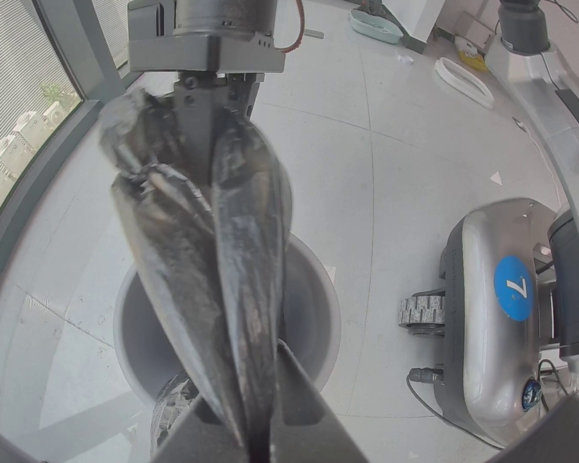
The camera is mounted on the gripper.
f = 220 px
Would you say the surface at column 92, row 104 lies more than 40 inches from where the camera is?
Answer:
no
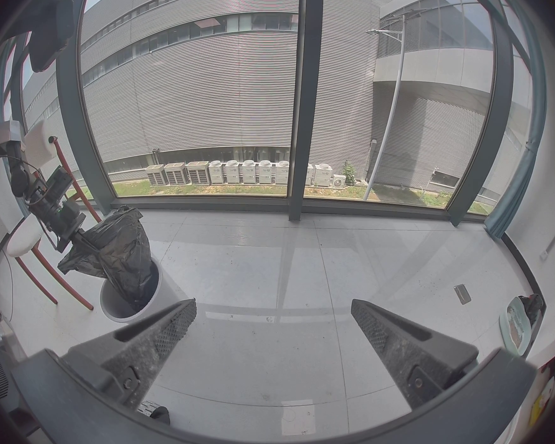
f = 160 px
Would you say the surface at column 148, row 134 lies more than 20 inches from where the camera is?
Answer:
yes
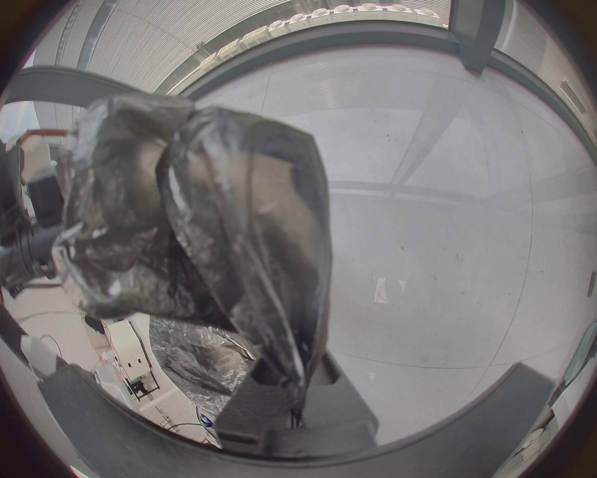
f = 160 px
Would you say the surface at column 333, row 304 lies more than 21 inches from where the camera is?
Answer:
no
